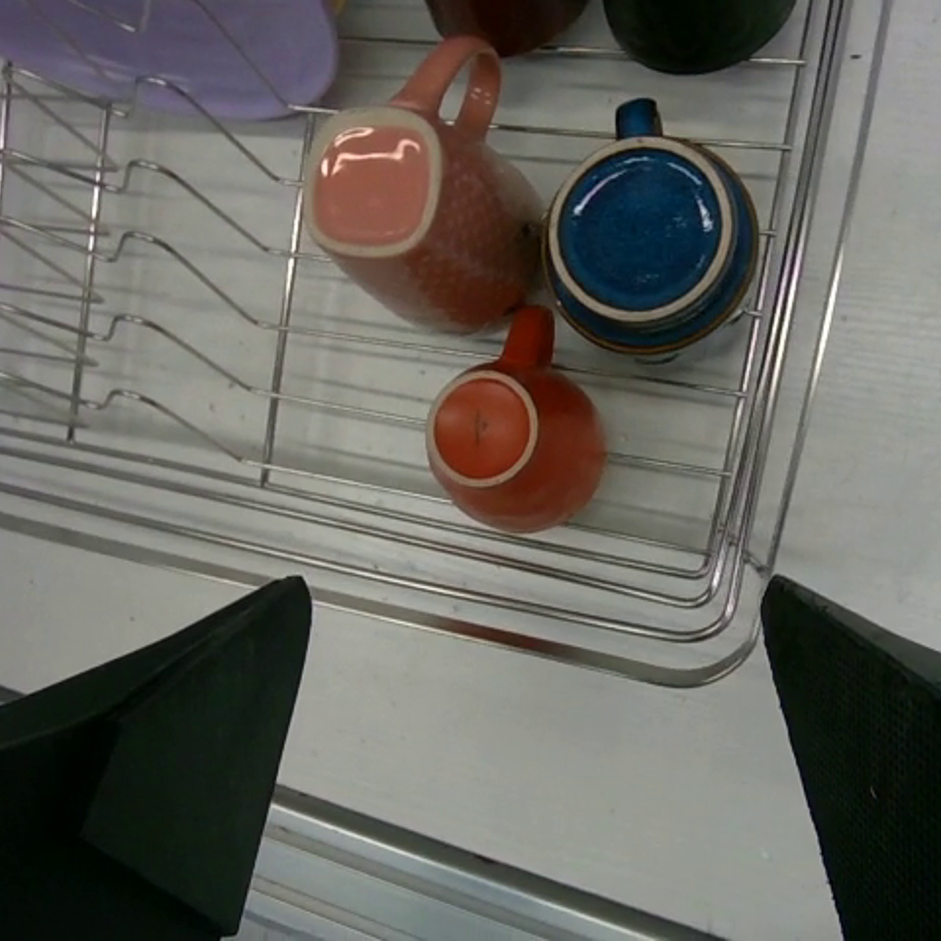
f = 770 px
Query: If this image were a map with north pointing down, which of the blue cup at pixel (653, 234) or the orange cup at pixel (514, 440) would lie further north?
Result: The orange cup.
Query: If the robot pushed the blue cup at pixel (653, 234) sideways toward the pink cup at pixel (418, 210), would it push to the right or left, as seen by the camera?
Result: Left.
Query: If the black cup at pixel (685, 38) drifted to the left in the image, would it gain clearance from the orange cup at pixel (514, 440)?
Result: No.
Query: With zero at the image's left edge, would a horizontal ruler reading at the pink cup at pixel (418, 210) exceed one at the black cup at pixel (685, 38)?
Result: No.
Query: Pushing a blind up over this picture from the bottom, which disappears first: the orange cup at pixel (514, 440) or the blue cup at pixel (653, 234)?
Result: The orange cup.
